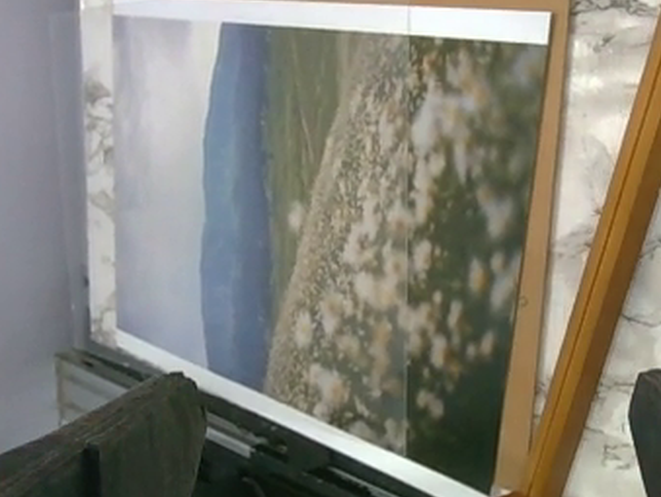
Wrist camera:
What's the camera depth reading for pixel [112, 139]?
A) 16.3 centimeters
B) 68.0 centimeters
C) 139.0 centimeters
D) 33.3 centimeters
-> B) 68.0 centimeters
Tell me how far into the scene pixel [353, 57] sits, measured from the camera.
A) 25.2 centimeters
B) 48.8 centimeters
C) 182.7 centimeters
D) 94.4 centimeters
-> B) 48.8 centimeters
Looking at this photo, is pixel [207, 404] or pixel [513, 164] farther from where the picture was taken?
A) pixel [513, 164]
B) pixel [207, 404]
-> B) pixel [207, 404]
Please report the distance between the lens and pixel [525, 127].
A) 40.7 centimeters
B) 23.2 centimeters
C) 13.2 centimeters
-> A) 40.7 centimeters
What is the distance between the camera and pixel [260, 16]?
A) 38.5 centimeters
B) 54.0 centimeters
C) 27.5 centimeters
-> B) 54.0 centimeters
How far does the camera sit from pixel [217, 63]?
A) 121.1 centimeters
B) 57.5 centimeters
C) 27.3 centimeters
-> B) 57.5 centimeters
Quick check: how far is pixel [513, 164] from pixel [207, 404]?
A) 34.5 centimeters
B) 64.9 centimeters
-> A) 34.5 centimeters
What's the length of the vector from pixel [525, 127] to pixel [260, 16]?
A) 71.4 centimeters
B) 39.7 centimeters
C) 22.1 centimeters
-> C) 22.1 centimeters
